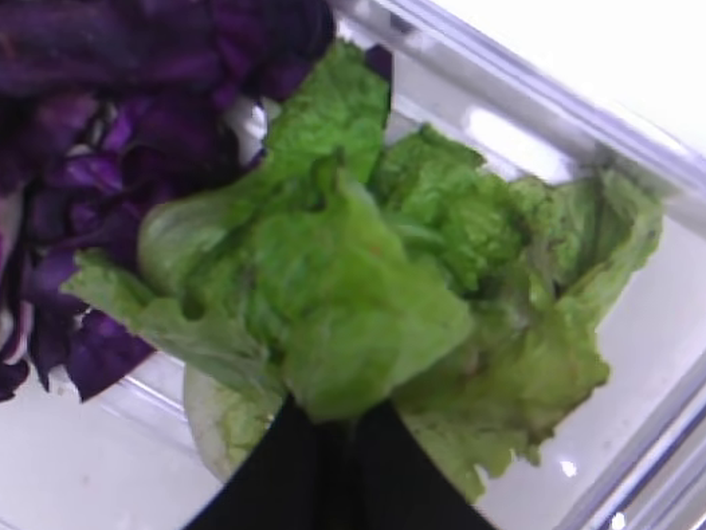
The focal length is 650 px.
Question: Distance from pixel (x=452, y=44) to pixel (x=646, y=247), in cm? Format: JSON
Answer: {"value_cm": 6.0}

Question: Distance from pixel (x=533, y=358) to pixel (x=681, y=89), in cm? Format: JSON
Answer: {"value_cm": 6.8}

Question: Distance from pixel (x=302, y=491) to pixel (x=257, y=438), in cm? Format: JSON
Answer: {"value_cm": 9.4}

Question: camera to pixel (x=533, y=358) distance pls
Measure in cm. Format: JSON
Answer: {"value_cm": 13.8}

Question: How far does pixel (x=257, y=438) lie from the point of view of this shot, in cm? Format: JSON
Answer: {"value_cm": 17.1}

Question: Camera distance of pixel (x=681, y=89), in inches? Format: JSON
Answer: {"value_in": 5.7}

